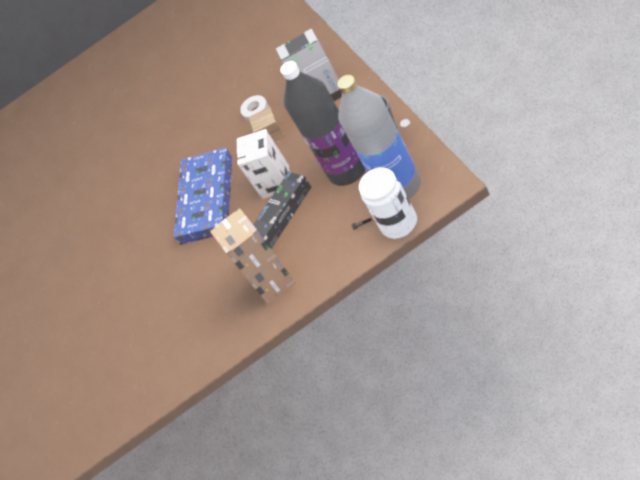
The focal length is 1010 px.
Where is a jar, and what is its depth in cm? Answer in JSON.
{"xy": [388, 203], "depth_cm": 186.4}
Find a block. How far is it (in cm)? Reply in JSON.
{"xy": [267, 123], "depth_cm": 219.6}
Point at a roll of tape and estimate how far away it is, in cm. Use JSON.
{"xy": [251, 105], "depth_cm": 231.5}
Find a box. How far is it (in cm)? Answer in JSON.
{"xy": [202, 195], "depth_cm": 217.8}
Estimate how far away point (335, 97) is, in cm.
222.6
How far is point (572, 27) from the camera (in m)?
3.397
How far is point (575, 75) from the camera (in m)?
3.275
